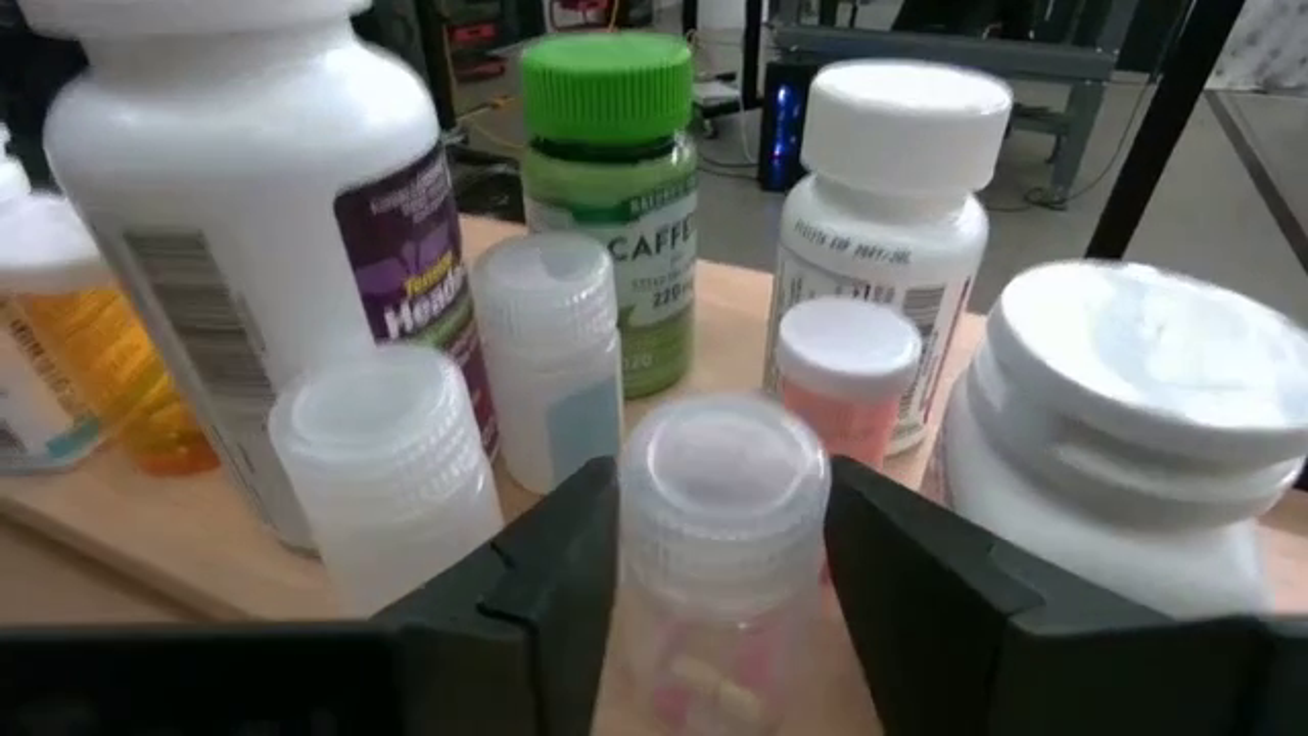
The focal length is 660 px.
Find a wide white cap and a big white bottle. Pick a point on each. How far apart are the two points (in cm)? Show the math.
Wide white cap: pixel (1133, 409), depth ≈ 7.1 cm
Big white bottle: pixel (268, 203), depth ≈ 10.4 cm
Gap in the image plane ≈ 11.8 cm
Depth gap = 10.4 − 7.1 = 3.3 cm
Straight-line distance = √(gap in the image plane² + depth gap²) = √(11.8² + 3.3²) = 12.3 cm
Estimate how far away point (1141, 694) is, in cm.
4.4
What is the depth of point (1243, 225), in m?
2.312
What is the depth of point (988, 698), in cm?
6.1
